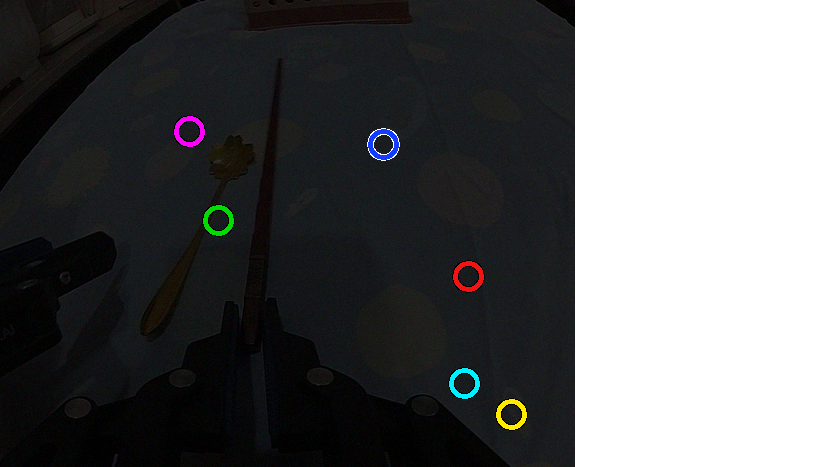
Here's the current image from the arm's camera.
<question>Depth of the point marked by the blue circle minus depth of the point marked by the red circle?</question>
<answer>5.5 centimetres.</answer>
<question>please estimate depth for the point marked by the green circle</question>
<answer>16.5 centimetres.</answer>
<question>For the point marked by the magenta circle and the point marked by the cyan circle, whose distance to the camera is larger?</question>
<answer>The point marked by the magenta circle.</answer>
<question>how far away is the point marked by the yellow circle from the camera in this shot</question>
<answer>8.5 centimetres.</answer>
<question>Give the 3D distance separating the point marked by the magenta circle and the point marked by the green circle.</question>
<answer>9.4 centimetres.</answer>
